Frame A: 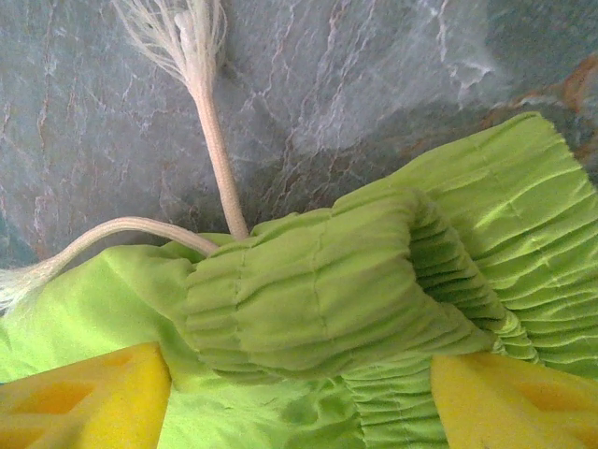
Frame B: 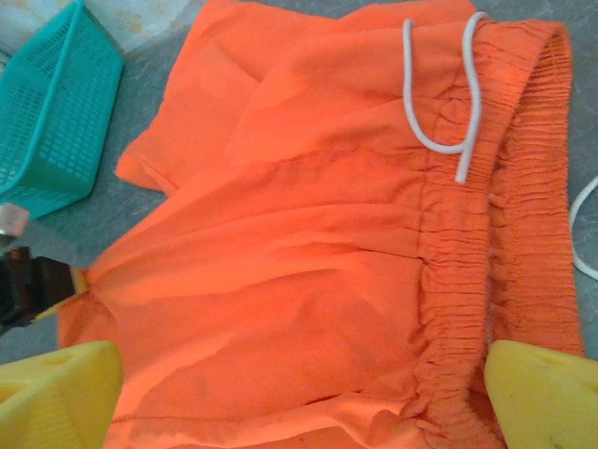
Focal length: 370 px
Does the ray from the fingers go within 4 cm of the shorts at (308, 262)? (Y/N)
N

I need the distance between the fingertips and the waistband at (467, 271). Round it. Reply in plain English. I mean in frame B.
The waistband at (467, 271) lies roughly 16 cm from the fingertips.

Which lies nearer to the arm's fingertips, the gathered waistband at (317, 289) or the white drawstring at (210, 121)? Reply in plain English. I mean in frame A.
Comparing the gathered waistband at (317, 289) with the white drawstring at (210, 121), the fingertips are nearer to the gathered waistband.

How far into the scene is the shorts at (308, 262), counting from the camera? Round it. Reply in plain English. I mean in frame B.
The distance from the camera to the shorts at (308, 262) is 26 cm.

